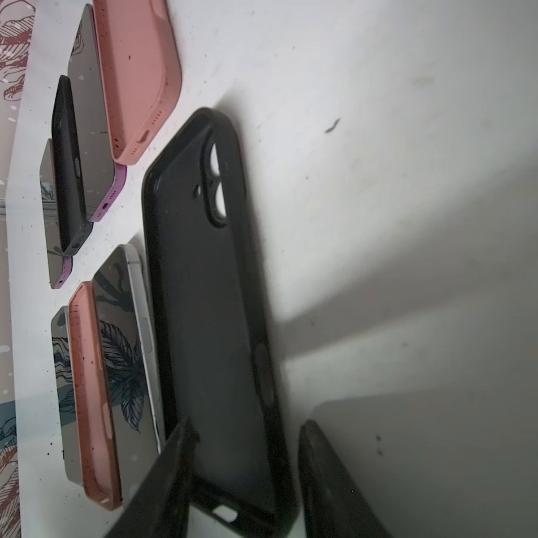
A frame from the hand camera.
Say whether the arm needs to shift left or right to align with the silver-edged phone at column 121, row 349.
left
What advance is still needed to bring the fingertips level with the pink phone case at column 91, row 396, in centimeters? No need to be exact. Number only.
12
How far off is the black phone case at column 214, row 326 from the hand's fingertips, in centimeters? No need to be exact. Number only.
4
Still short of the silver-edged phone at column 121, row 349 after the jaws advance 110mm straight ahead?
no
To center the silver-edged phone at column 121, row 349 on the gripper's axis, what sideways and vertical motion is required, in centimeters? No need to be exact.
8 left / 4 down
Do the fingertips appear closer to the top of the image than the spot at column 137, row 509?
yes
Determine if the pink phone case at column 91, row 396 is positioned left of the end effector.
yes
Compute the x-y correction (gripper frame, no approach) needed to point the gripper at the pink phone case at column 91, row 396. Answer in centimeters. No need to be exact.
13 left / 12 down
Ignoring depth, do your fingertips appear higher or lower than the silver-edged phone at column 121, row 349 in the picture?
lower
